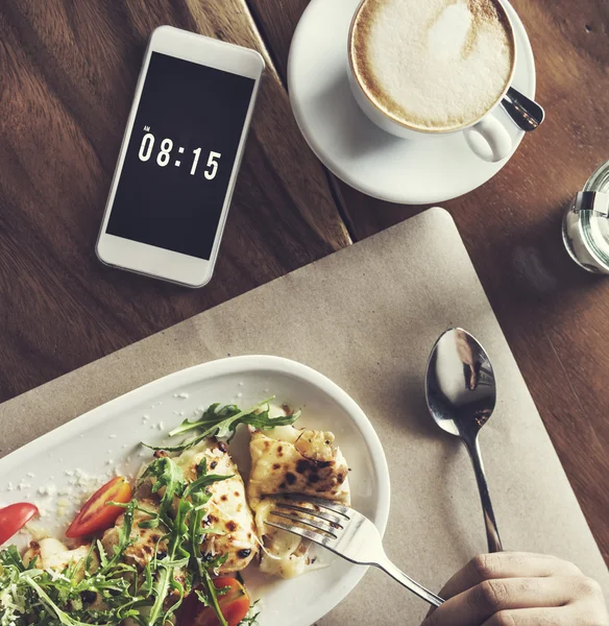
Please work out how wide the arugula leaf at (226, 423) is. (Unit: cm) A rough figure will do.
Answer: 2
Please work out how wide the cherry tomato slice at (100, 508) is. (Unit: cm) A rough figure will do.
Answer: 2
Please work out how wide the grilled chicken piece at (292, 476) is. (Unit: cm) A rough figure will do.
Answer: 6
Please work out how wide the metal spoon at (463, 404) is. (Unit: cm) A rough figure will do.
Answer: 4
